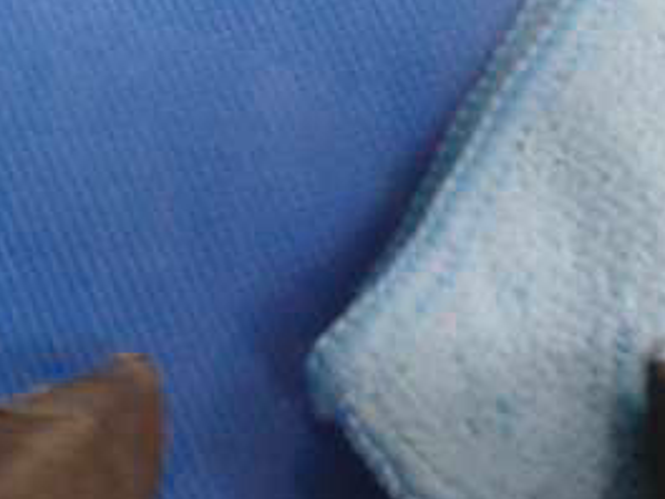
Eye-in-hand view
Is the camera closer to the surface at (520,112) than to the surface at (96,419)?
Nope
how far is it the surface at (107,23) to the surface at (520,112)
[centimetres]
4.8
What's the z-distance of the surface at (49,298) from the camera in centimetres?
16.8
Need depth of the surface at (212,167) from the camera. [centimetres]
17.3
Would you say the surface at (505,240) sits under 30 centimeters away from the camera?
Yep
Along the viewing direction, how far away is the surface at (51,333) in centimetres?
16.6
